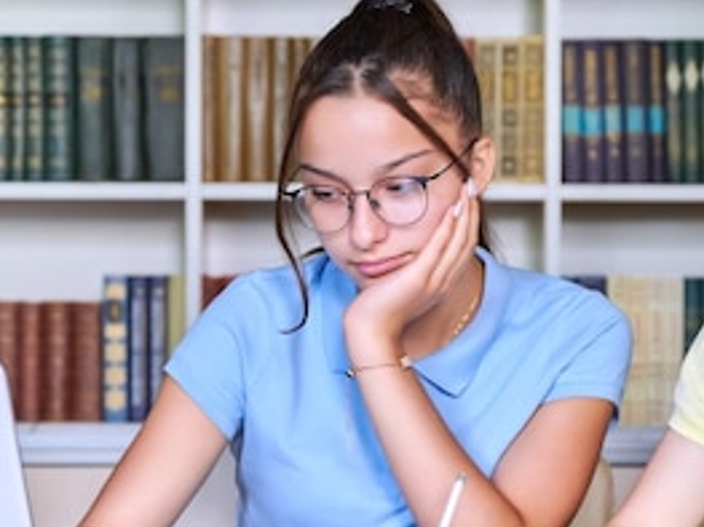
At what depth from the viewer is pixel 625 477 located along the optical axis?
2.53 m

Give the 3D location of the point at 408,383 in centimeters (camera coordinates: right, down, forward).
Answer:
(5, 10, 175)

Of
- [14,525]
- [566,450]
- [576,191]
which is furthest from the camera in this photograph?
[576,191]

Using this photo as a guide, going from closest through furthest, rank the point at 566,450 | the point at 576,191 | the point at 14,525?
the point at 14,525 < the point at 566,450 < the point at 576,191

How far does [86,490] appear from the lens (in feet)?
7.27

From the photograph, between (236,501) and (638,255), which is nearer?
(236,501)

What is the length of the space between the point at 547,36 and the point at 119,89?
0.70 metres

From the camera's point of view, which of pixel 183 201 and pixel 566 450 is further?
pixel 183 201

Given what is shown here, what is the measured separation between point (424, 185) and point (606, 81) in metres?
1.72

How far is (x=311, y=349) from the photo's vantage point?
6.18 ft

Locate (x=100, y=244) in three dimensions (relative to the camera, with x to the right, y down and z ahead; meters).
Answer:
(-0.44, -0.03, 3.76)

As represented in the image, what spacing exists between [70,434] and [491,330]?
0.97 m

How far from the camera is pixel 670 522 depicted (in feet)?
5.77

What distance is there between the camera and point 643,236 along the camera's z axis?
3.74 m

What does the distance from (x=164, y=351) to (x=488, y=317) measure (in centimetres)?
168

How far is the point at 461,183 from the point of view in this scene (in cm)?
186

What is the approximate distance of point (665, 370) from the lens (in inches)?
137

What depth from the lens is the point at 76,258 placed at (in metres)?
3.76

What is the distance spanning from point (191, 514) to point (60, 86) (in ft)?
5.06

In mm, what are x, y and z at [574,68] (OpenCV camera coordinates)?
(364, -320, 3492)

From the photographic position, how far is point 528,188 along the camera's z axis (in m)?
3.46

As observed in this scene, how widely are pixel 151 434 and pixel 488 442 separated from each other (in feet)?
0.96

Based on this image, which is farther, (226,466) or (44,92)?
(44,92)
